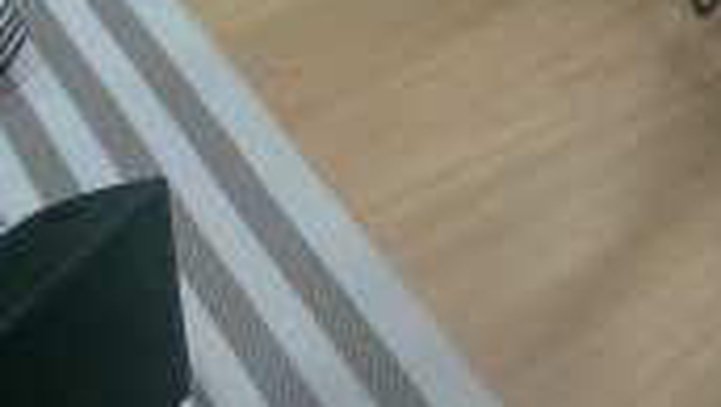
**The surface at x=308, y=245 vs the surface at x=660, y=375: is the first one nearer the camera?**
no

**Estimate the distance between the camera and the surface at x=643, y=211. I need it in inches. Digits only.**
10.4

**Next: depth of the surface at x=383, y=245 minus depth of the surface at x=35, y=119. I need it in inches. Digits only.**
-1.7

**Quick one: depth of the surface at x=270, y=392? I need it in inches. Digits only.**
9.8

